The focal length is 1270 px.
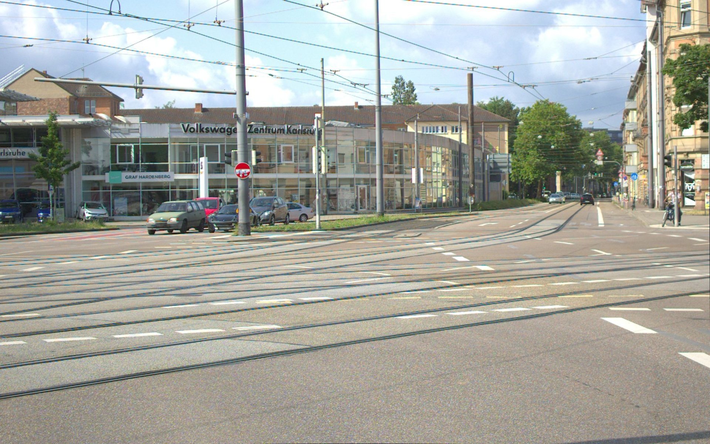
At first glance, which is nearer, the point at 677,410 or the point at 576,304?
the point at 677,410

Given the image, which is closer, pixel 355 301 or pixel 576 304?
pixel 576 304

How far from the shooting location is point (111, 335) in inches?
553

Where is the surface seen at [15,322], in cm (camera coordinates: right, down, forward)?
(-424, 131, 1593)

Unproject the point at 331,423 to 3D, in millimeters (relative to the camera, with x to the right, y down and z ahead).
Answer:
(-148, 1415, 8762)

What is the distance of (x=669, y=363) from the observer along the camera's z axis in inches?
470

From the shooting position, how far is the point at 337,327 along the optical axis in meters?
14.8

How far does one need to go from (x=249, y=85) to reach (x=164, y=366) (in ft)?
121

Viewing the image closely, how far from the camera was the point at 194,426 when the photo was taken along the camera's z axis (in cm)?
853

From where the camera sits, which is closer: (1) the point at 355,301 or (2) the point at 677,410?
(2) the point at 677,410

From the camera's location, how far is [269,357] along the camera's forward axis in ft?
39.5

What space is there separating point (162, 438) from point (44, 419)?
1175 millimetres

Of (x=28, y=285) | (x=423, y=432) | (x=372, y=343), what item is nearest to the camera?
(x=423, y=432)

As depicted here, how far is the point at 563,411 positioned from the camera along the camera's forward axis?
9.44 meters

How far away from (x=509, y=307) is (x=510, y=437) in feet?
29.3

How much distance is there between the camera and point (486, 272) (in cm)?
2485

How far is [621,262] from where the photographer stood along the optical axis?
27.9 metres

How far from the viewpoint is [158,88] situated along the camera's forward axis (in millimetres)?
48676

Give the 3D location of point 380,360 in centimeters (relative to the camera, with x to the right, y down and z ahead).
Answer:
(26, 132, 1182)

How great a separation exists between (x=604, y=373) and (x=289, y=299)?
8348mm

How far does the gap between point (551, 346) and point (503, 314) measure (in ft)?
10.4

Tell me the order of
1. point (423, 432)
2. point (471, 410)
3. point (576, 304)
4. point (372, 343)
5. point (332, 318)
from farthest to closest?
1. point (576, 304)
2. point (332, 318)
3. point (372, 343)
4. point (471, 410)
5. point (423, 432)

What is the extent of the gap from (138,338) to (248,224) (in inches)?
1573
